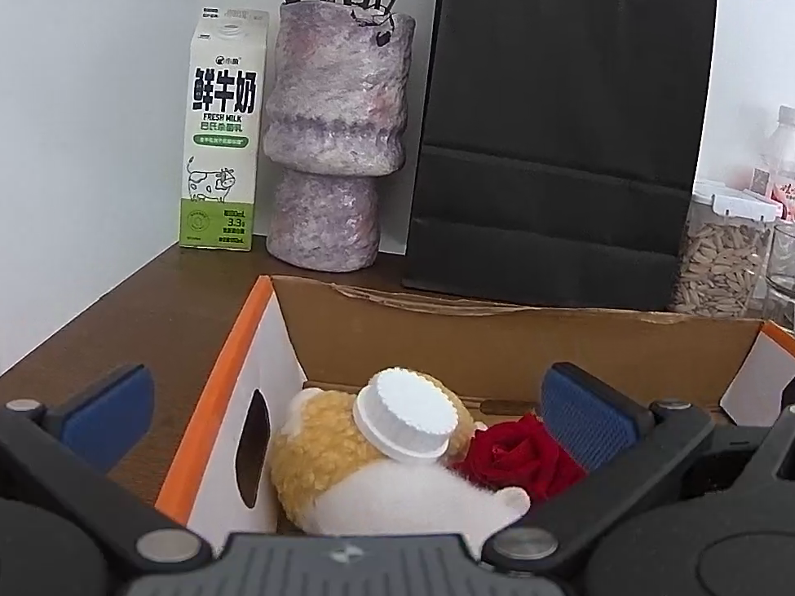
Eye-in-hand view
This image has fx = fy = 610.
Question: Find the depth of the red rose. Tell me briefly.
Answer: Roughly 225 millimetres from the viewpoint.

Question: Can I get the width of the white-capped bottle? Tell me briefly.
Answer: Around 41 millimetres across.

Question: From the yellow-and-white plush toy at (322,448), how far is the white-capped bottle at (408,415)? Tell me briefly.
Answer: Close to 34 millimetres.

